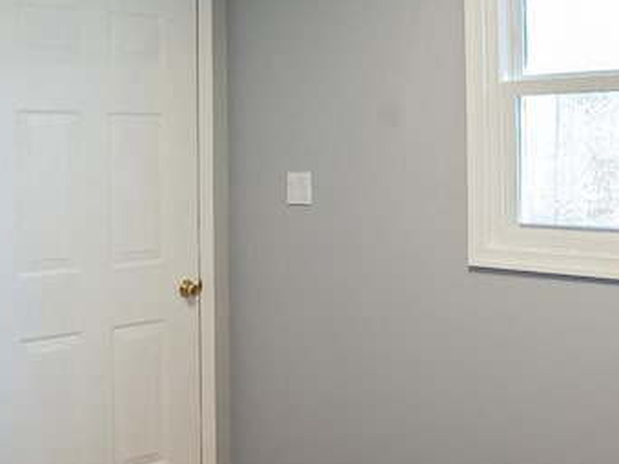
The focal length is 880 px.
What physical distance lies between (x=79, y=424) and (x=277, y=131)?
49.8 inches

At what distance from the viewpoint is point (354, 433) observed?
10.2 ft

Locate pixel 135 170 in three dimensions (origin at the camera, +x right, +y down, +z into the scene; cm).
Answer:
(-64, -23, 317)

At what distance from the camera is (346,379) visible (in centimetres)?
311

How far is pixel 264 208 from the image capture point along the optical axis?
3.33 m

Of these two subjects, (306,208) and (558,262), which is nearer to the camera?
(558,262)

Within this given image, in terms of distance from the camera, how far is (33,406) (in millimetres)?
2953

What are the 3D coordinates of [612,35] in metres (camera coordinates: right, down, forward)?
(0.84, -0.55, 2.45)

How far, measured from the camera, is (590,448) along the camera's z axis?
2509mm

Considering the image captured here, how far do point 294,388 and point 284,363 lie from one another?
0.32 ft

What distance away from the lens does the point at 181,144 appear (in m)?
3.30

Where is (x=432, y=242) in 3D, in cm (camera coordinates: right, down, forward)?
(38, 3, 281)

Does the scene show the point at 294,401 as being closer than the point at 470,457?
No

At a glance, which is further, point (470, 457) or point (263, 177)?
point (263, 177)

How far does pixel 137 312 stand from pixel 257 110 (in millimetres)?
884

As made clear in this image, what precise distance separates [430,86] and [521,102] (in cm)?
30

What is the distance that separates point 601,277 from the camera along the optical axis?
2442 millimetres

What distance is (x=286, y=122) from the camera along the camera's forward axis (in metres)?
3.22

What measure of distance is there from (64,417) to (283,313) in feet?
2.82

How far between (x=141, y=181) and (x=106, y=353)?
0.63m

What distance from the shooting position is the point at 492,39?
261cm
